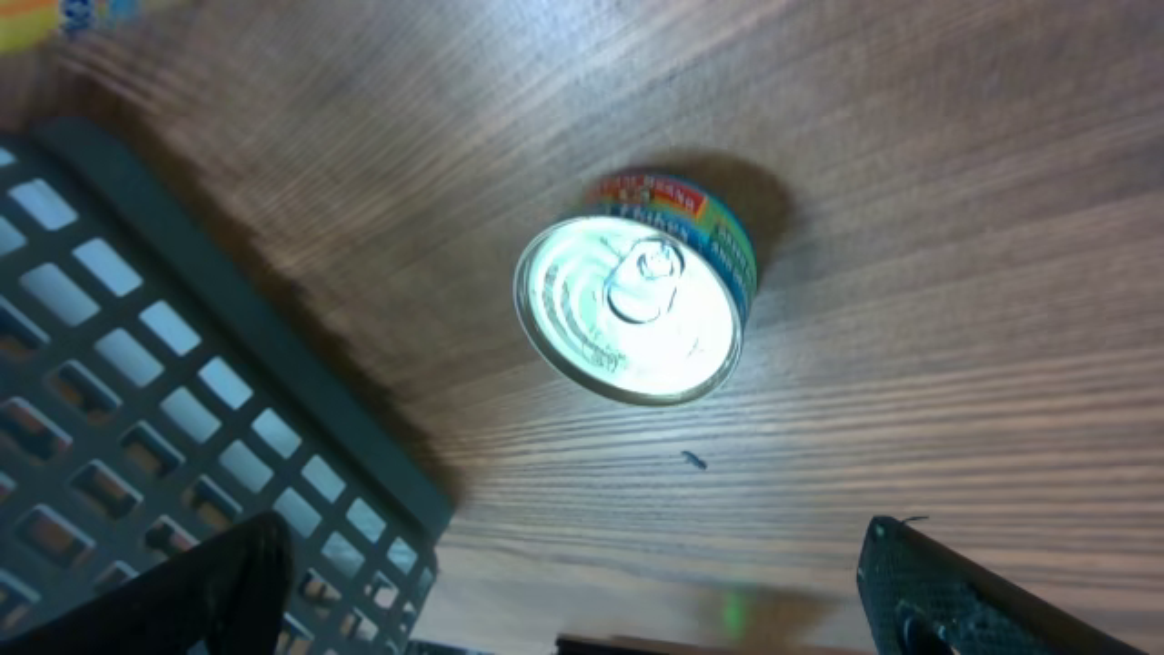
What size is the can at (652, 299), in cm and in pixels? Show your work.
Physical size ≈ 7.0 cm
Endpoints: (567, 214), (728, 375)
Size in pixels = √((728 - 567)² + (375 - 214)²) = 228 px
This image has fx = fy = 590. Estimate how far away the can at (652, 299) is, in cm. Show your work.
Depth = focal length × physical size / size in pixels = 590 × 7.0 / 228 = 18.1 cm
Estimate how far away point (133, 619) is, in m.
0.06
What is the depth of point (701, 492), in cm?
27.9
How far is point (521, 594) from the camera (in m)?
0.45
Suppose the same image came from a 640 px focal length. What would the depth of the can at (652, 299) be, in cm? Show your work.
Depth = focal length × physical size / size in pixels = 640 × 7.0 / 228 = 19.6 cm
